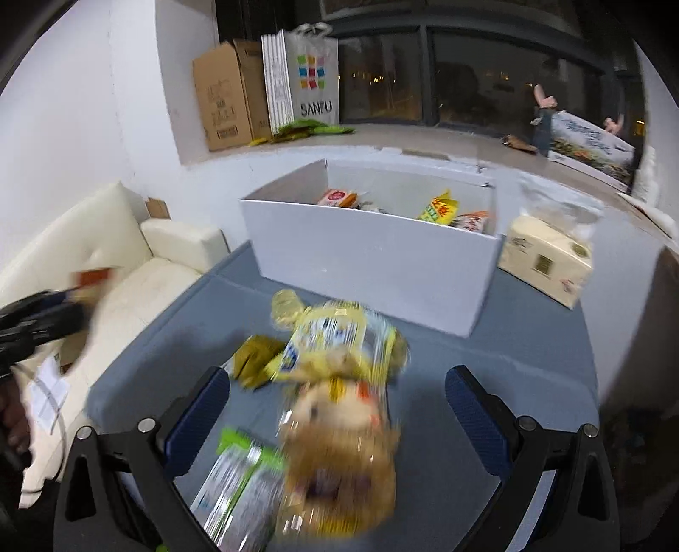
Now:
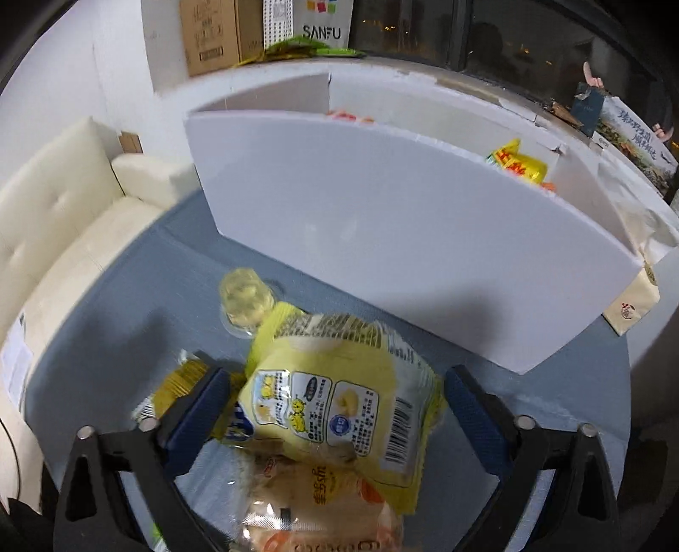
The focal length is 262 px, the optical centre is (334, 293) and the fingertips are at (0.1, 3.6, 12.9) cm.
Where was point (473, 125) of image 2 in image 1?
[424, 182]
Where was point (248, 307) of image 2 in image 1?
[288, 311]
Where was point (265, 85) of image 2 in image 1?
[284, 176]
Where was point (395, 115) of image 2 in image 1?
[372, 186]
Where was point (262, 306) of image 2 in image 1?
[297, 312]
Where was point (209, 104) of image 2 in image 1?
[253, 192]
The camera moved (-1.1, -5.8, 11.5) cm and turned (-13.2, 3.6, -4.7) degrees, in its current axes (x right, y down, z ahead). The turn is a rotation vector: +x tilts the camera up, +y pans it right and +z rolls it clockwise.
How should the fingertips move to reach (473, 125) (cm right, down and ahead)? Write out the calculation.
In image 1: (424, 182)
Lens distortion: too large to triangulate
Estimated depth: about 19.9 cm
Right of the camera: about 14.3 cm
Down from the camera: about -17.3 cm
Offset = (right, down, depth) - fingertips = (14.3, -17.3, 19.9) - (0.1, 3.6, 12.9) = (14.2, -20.9, 7.0) cm
Would closing now pinch that exact spot? no
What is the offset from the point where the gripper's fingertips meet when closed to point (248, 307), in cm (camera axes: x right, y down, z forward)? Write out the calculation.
In image 1: (288, 311)
Lens distortion: small
Corrected for the turn = (288, 311) rotated by (13.2, -3.6, 4.7) degrees = (271, 245)
Shift in y = 245 - 307 = -62 px
Pixels from centre = 245 - 293 = -48 px
Depth = (focal length * move down - pixels from centre * move ahead) / shift = (262 * (-5.8) - (-48) * 11.5) / (-62) = (-1519.6 - (-552)) / (-62) = -967.6 / (-62) = 15.6 cm
Right of the camera: about -5.4 cm
Down from the camera: about 0.8 cm
Offset = (right, down, depth) - fingertips = (-5.4, 0.8, 15.6) - (0.1, 3.6, 12.9) = (-5.5, -2.8, 2.7) cm
Would closing now pinch that exact spot? no
